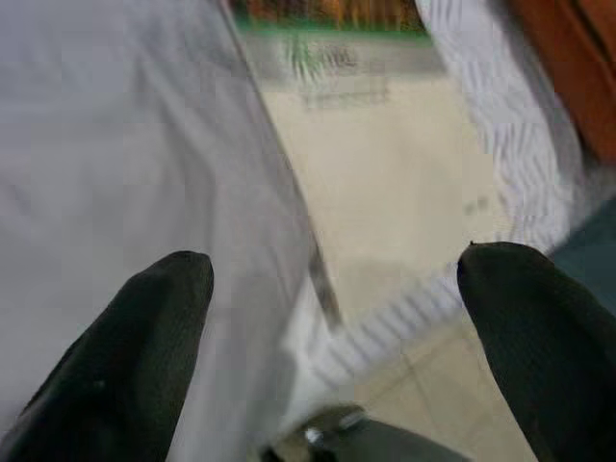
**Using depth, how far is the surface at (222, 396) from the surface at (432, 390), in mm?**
approx. 801 mm

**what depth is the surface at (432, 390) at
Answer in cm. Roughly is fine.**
approx. 83 cm

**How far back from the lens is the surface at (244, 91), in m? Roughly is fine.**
approx. 0.20 m

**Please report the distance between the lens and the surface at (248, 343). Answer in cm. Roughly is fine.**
approx. 16 cm

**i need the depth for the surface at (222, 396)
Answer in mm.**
approx. 143 mm

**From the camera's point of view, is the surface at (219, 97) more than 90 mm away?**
yes

